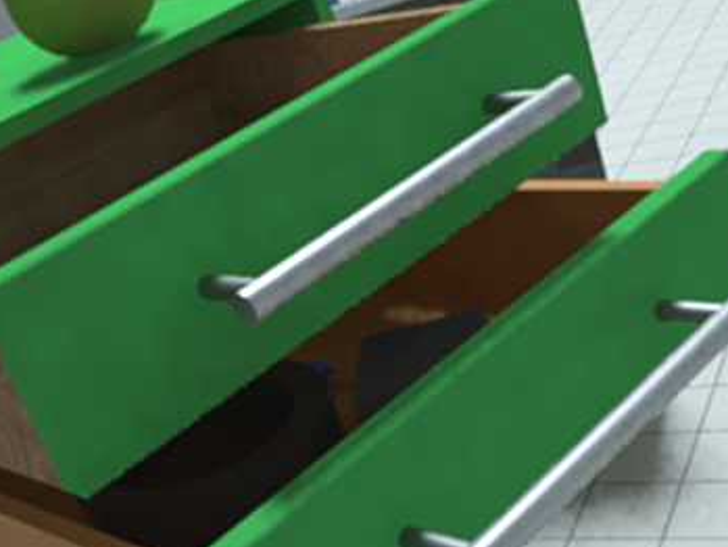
Measure the straight-line distance from the point at (x=195, y=176) to the point at (x=426, y=236).
Options: 10.5 cm | 17.8 cm
Answer: 10.5 cm
Measure the straight-line distance from the point at (x=341, y=36) to the point at (x=57, y=339).
Options: 28.5 cm | 19.7 cm
Answer: 28.5 cm
Measure the straight-line distance from the point at (x=74, y=259) to the point at (x=599, y=512).
Options: 66.2 cm | 45.7 cm | 95.7 cm | 31.6 cm
Answer: 45.7 cm
Tell me whether the point at (x=426, y=236) is closer to the camera than the point at (x=195, y=176).
Options: No | Yes
Answer: No
How far back is the point at (x=341, y=36) relative to the point at (x=74, y=259), as seen by the camera?
Options: 24.0 cm | 35.0 cm
Answer: 24.0 cm
I want to know how far the point at (x=178, y=274) is from the camera.
Options: 63.1 cm | 169.1 cm | 38.6 cm | 103.3 cm
Answer: 38.6 cm
Tell me how far into the scene the point at (x=57, y=339) sits, measured from the camera.
Options: 35.8 cm | 167.9 cm | 77.5 cm | 363.5 cm
Answer: 35.8 cm
